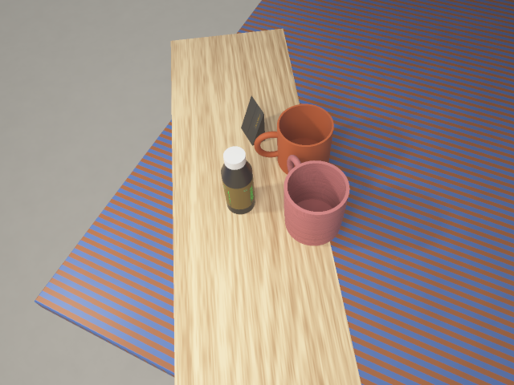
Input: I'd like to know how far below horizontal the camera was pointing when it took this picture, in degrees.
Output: 57
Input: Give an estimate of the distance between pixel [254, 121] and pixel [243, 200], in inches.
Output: 6.1
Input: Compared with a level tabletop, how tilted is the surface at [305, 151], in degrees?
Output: 89
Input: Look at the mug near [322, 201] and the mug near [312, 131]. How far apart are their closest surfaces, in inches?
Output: 0.2
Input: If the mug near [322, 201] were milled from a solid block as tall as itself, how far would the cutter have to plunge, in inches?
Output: 3.6
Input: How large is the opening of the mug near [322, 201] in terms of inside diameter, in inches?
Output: 3.1
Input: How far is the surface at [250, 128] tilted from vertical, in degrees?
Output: 20
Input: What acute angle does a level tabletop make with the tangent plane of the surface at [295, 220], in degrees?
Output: 89
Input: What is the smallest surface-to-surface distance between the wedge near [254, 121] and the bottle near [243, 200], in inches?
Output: 3.6
